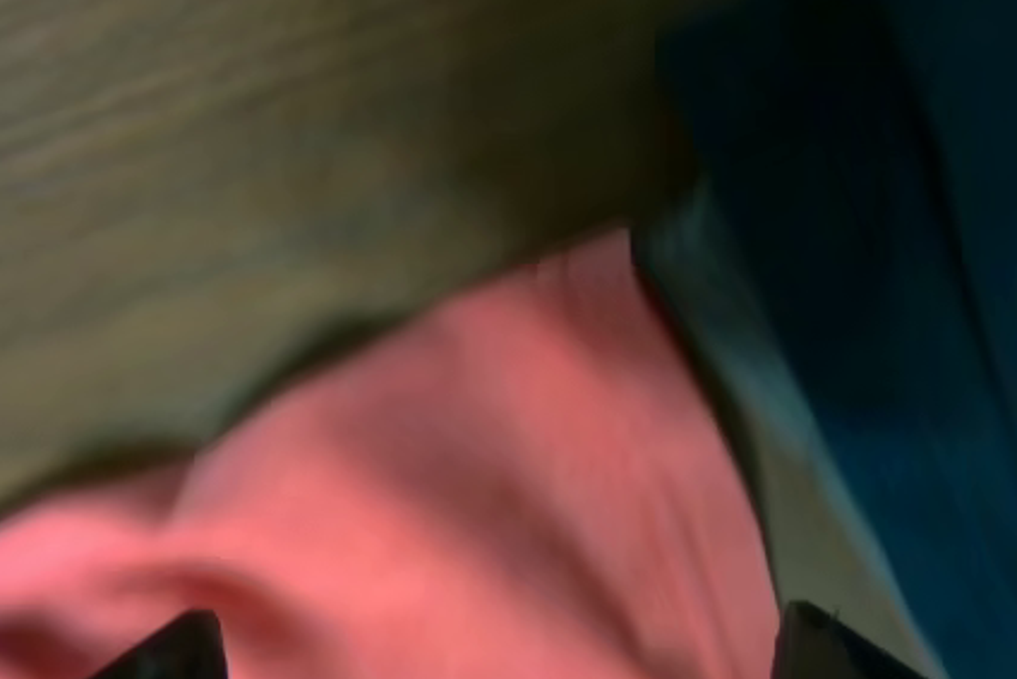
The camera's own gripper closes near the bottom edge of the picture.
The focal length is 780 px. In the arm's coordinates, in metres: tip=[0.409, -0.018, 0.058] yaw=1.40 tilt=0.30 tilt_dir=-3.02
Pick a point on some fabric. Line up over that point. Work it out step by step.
Fabric: at (461, 536)
Where the gripper would land: (524, 508)
Offset right in the image ≈ -0.013 m
Offset up in the image ≈ -0.006 m
Image right, in the arm's axes = (cos(yaw), sin(yaw)) = (cos(1.40), sin(1.40)) = (0.170, 0.985)
Image up, in the arm's axes = (-sin(yaw), cos(yaw)) = (-0.985, 0.170)
Move = offset right × image right + offset up × image up = -0.013 × (0.170, 0.985) + (-0.006) × (-0.985, 0.170) = (0.004, -0.014) m
Goal = tip + move = (0.409, -0.018) + (0.004, -0.014) = (0.413, -0.032) m
Distance to move = √(0.004² + (-0.014)²) = 0.015 m
Already lined up (within 0.02 m)? 0.015 < 0.02, so yes
